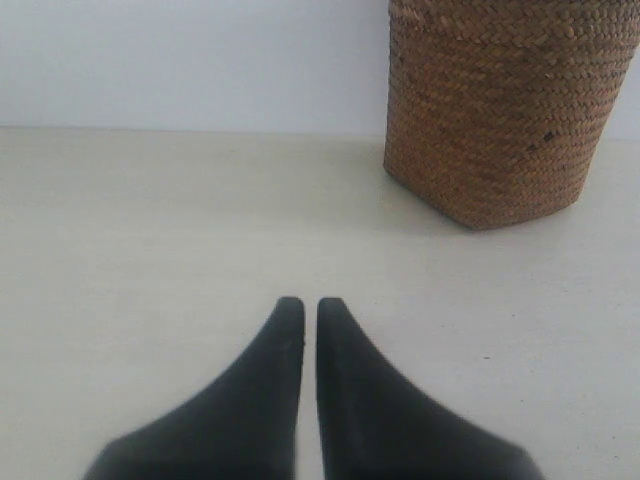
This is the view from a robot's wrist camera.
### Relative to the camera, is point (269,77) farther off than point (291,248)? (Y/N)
Y

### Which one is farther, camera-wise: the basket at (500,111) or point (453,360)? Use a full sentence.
Of the basket at (500,111) and point (453,360), the camera is farther from the basket at (500,111).

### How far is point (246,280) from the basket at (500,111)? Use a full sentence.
The estimated distance from the basket at (500,111) to point (246,280) is 25.9 centimetres.

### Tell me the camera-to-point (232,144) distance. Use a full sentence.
Along the camera's viewing axis, point (232,144) is 63.7 centimetres out.

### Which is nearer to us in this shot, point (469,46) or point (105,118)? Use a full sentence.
Weighing point (469,46) against point (105,118) for camera distance, the nearer is point (469,46).

